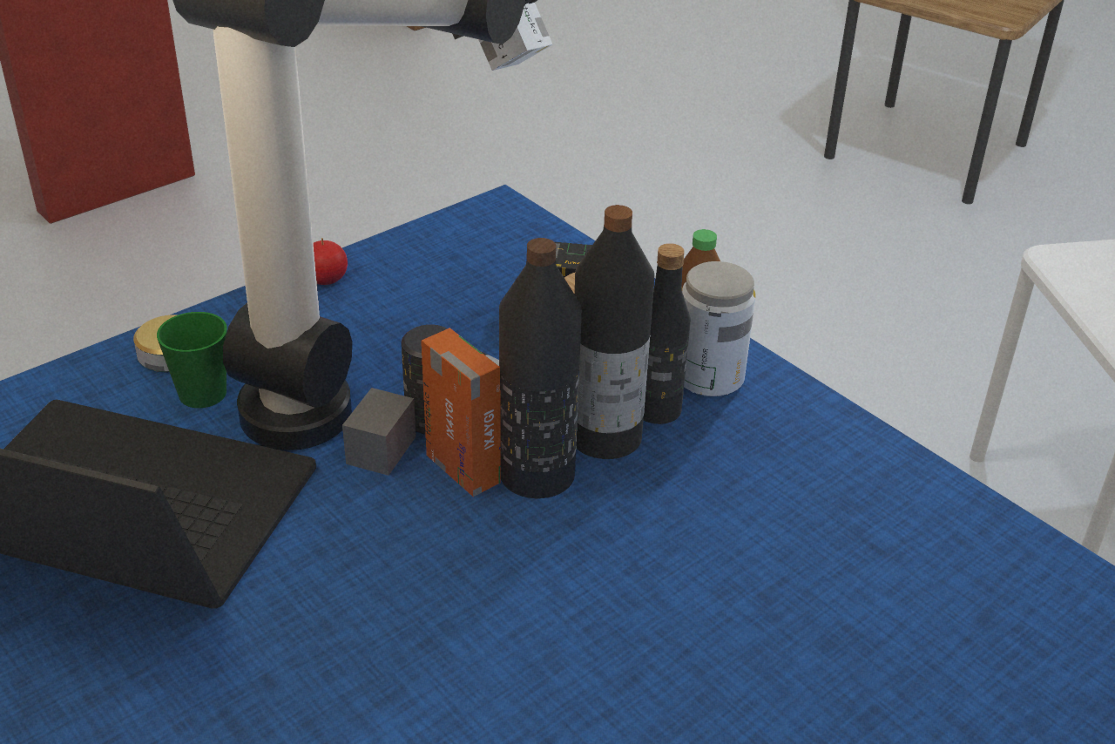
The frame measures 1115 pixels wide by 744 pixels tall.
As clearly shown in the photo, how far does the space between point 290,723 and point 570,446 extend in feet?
1.426

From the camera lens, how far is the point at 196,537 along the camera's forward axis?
4.760ft

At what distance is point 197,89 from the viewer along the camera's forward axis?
3753 mm

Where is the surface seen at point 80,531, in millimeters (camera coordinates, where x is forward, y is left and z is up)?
(1328, 472, -158)

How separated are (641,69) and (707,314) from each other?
2.456 meters

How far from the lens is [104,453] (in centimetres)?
155.8

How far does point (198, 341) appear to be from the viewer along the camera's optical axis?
5.450 ft

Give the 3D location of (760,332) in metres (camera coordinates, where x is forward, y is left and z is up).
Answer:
(2.883, -0.436, 0.085)

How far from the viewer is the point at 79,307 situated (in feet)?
9.512

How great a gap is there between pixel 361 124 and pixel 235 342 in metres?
2.163

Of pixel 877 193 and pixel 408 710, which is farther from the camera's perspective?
pixel 877 193

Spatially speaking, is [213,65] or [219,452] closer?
[219,452]

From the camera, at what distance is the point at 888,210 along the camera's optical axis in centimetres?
330.8

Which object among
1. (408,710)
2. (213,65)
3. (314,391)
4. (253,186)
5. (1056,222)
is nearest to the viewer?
(408,710)

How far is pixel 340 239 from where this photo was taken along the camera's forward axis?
314.3cm

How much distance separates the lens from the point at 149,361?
5.546ft

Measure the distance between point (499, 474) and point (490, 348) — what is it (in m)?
0.265

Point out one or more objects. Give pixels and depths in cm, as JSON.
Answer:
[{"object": "box", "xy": [462, 410], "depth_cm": 147.0}, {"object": "bottle", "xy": [667, 339], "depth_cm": 156.5}]
